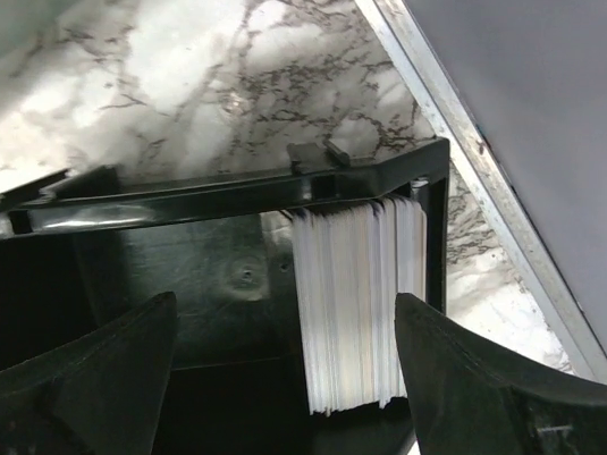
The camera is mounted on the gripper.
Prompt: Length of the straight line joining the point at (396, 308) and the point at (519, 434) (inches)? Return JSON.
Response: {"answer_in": 3.3}

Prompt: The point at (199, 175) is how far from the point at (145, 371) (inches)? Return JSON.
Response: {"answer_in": 4.3}

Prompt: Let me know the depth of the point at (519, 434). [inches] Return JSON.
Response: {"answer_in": 2.5}

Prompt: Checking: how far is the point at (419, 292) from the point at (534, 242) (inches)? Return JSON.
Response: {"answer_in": 5.9}

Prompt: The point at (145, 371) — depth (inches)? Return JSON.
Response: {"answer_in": 4.6}

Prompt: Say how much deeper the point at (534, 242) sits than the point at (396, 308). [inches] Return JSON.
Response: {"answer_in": 5.3}

